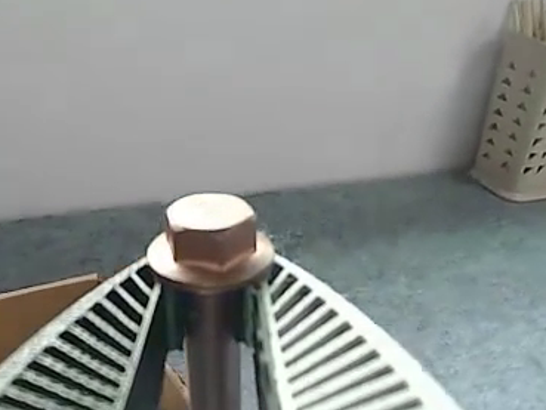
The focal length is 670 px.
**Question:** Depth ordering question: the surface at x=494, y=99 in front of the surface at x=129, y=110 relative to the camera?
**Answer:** No.

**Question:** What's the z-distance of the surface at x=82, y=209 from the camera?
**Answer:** 53.8 cm.

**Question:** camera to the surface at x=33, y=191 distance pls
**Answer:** 51.1 cm.

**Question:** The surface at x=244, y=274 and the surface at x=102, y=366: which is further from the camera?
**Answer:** The surface at x=244, y=274.

